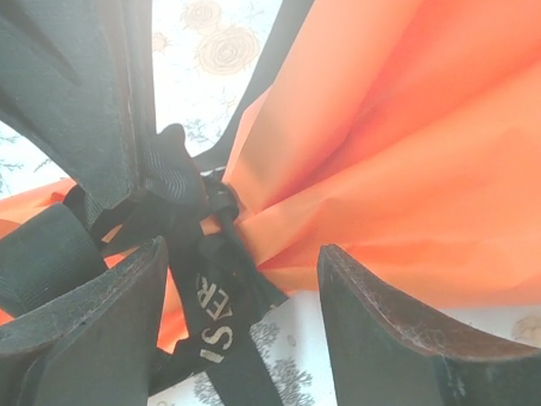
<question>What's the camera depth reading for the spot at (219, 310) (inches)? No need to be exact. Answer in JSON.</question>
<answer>{"result_in": 7}</answer>
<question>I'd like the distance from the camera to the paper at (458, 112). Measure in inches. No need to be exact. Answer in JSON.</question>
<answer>{"result_in": 7}</answer>
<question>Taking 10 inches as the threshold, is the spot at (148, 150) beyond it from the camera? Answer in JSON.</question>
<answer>{"result": false}</answer>
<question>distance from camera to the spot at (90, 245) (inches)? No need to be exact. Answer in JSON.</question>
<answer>{"result_in": 5}</answer>
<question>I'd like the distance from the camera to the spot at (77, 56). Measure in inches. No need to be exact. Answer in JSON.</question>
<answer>{"result_in": 4}</answer>
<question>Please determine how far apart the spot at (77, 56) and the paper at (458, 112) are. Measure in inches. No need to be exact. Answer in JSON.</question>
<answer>{"result_in": 5}</answer>
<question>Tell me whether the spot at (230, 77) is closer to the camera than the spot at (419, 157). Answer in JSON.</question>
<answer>{"result": false}</answer>
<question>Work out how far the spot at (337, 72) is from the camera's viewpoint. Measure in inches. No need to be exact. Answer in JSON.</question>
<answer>{"result_in": 7}</answer>
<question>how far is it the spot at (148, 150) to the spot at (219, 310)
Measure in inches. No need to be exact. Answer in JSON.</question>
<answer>{"result_in": 3}</answer>
